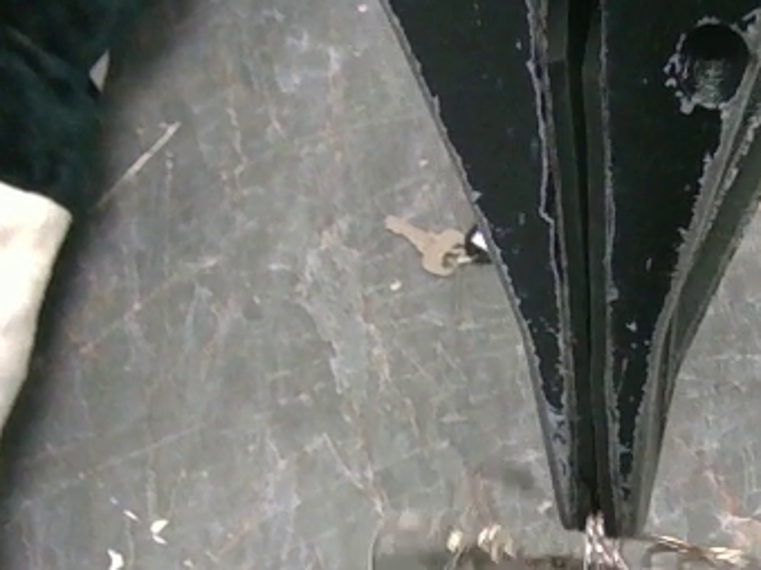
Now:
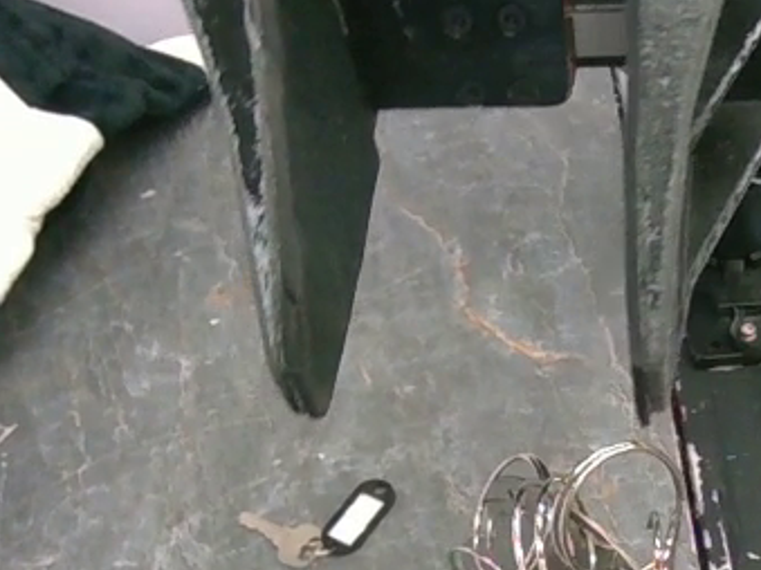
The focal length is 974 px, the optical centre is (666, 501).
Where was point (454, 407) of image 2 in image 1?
hidden
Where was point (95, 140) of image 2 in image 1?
out of view
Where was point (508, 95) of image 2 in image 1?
moved
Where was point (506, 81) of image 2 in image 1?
moved
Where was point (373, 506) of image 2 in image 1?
hidden
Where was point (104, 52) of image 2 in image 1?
out of view
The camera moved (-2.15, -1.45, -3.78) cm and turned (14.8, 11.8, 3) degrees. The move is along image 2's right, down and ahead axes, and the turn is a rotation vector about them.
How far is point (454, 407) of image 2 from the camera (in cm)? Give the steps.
In image 1: hidden, so can't triangulate
Depth by eye ≈ 54.5 cm
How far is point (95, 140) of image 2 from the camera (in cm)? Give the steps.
In image 1: out of view, so can't triangulate
Depth by eye ≈ 57.9 cm
